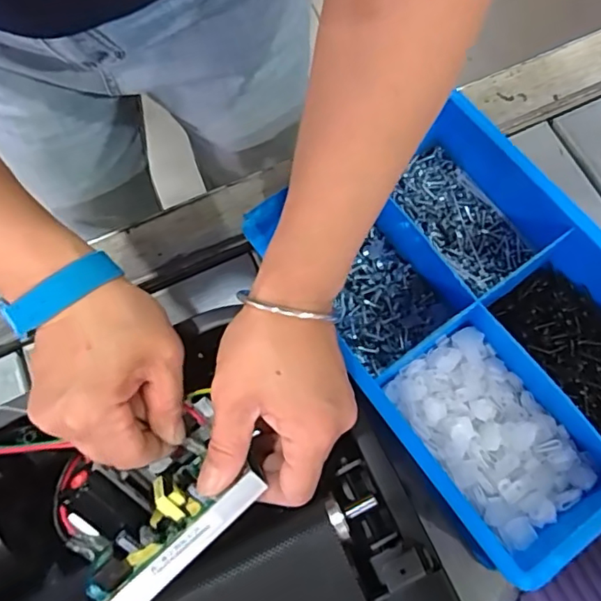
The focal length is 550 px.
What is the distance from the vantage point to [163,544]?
0.330 meters

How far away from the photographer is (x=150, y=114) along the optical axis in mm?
659

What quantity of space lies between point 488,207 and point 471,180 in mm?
28

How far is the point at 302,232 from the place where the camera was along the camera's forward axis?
28.8 centimetres

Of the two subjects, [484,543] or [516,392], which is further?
[516,392]

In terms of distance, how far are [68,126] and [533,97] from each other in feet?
1.425

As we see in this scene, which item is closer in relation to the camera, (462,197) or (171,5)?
(171,5)

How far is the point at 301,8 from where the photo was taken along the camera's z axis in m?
0.482

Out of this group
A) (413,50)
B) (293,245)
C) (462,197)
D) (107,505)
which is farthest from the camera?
(462,197)

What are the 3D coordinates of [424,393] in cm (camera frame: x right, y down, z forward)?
(8.7, 6.5, 38.3)

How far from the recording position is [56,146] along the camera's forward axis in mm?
545

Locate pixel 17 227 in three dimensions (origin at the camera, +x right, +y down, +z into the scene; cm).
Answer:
(-15.0, -3.9, 30.9)

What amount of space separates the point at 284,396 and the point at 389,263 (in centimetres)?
18.5

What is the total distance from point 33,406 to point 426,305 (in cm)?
27.5

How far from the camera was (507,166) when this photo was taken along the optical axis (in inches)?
15.79

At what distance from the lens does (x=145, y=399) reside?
343 millimetres

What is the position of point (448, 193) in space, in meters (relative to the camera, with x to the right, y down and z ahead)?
(0.126, -0.091, 0.459)

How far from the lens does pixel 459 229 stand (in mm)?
444

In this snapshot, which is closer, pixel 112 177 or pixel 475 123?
pixel 475 123

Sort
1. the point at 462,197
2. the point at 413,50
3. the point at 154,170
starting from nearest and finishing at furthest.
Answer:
the point at 413,50
the point at 462,197
the point at 154,170

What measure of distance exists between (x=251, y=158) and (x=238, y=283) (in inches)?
8.18

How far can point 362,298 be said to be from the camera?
0.439 m

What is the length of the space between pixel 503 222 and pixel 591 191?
0.099m
